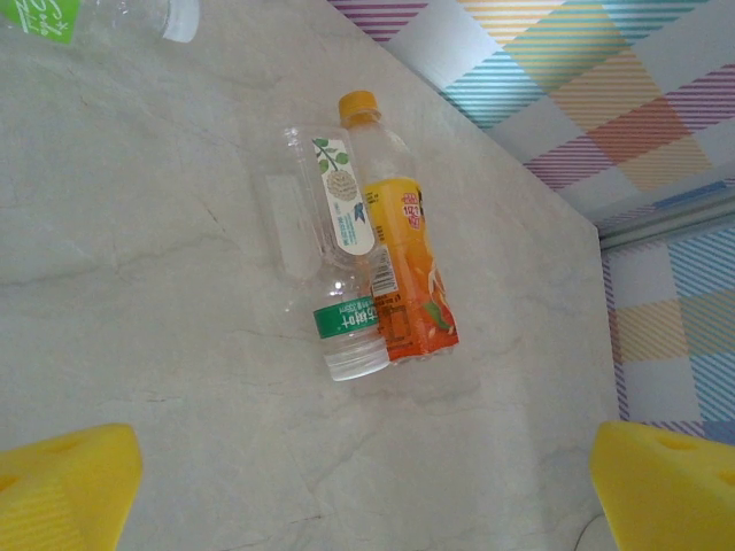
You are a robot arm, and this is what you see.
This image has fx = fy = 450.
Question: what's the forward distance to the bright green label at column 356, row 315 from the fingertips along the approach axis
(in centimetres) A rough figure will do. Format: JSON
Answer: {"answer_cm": 17}

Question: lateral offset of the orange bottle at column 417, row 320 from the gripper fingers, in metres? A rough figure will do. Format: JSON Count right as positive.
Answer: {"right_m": 0.04}

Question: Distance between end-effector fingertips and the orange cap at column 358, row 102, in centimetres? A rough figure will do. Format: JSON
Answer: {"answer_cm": 30}

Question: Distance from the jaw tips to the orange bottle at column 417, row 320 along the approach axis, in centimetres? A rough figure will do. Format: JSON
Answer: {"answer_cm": 19}

